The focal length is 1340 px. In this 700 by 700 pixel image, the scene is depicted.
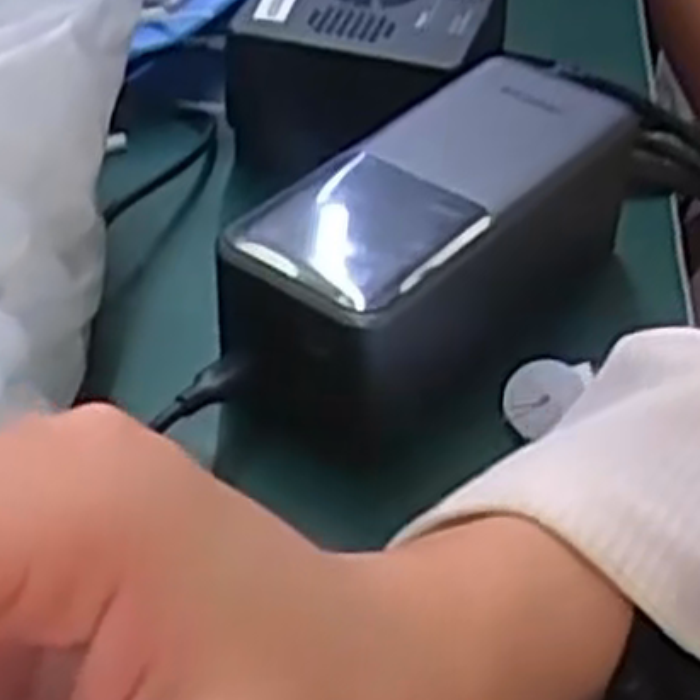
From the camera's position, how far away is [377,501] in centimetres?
35.5

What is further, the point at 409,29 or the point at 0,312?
the point at 409,29

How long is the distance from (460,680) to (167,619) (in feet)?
0.17

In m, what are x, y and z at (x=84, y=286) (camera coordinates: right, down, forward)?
(-0.067, -0.016, 0.336)

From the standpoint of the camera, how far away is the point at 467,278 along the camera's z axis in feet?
1.11

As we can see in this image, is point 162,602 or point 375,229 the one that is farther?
point 375,229

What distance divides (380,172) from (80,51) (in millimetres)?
83

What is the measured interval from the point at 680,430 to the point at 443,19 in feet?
0.71

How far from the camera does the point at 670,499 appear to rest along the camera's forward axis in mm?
236

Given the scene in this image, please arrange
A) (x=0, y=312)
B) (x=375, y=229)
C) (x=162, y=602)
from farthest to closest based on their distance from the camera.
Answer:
(x=375, y=229) → (x=0, y=312) → (x=162, y=602)

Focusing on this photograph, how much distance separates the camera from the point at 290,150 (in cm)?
44.7

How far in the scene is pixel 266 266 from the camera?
1.080 feet

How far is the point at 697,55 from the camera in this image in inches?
25.33

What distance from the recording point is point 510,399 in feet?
1.17

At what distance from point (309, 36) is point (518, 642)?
0.832ft

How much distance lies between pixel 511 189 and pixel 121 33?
0.11 meters

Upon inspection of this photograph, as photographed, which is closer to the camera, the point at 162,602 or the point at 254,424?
the point at 162,602

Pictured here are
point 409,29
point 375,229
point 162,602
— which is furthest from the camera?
point 409,29

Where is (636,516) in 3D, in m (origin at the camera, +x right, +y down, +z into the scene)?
(0.050, 0.029, 0.232)

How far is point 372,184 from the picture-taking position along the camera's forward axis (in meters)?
0.35

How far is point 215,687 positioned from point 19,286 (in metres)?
0.17

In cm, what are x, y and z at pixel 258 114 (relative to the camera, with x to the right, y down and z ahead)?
(-3.0, -7.7, 44.2)

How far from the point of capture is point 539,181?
36.1 cm
